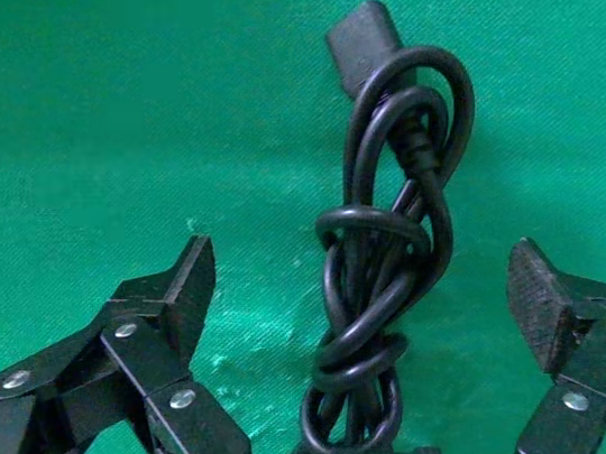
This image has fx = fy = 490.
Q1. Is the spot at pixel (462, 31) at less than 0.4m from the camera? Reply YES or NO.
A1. YES.

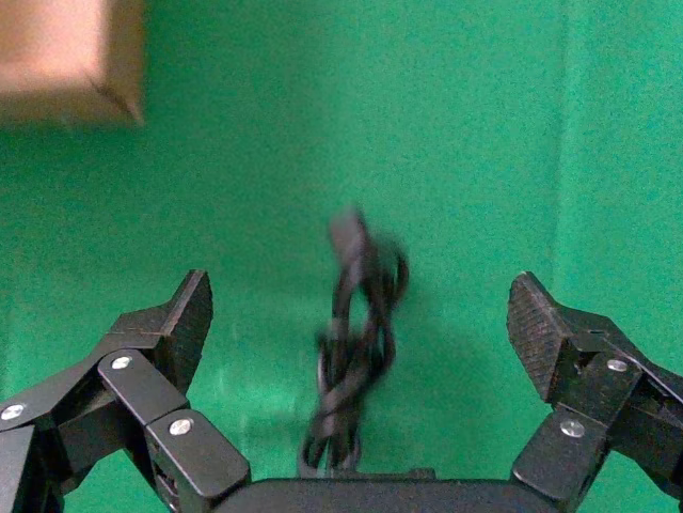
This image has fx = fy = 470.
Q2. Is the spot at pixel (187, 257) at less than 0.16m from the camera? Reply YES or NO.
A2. NO.

